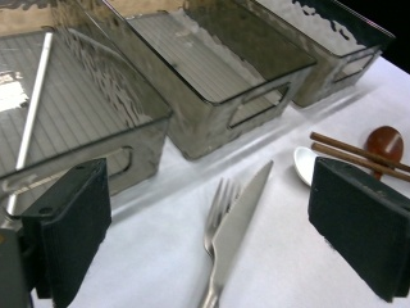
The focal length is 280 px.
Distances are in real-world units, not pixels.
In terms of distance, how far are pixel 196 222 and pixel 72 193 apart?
0.558ft

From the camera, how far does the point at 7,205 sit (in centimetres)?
15.2

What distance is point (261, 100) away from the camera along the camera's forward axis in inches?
11.85

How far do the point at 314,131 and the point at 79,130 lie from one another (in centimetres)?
26.5

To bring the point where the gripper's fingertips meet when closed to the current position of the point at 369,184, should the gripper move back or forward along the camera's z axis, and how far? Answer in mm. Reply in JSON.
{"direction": "back", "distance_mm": 34}

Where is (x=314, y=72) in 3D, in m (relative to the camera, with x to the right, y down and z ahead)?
(0.125, -0.093, 0.325)

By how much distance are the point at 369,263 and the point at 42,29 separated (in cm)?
40.1

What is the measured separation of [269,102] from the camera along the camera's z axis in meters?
0.31

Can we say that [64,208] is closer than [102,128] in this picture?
Yes

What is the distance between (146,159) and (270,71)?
205mm

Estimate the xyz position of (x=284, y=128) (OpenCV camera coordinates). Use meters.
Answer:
(0.092, -0.029, 0.333)

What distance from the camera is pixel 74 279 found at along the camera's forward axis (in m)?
0.07

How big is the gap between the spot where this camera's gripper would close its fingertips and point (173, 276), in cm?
12.3

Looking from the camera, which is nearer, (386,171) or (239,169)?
(239,169)

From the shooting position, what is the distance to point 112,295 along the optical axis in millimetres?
183

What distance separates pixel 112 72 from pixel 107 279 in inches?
6.89

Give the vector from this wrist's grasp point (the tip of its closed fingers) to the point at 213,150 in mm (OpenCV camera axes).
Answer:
(5, -11, 166)

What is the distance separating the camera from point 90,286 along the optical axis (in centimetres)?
18.3

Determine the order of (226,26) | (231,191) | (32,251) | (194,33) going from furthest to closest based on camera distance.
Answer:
(194,33)
(226,26)
(231,191)
(32,251)

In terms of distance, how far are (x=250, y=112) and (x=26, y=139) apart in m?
0.21

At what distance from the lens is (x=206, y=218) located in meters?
0.24

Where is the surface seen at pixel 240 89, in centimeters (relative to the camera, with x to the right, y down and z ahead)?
(4.4, -8.2, 35.7)

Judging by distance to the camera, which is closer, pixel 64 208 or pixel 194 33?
pixel 64 208

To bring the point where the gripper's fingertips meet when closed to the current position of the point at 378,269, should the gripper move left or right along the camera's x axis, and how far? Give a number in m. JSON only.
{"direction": "right", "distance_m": 0.042}

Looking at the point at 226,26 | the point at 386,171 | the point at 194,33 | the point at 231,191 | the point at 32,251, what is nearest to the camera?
the point at 32,251

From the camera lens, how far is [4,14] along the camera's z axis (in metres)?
0.30

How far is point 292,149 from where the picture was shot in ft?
1.03
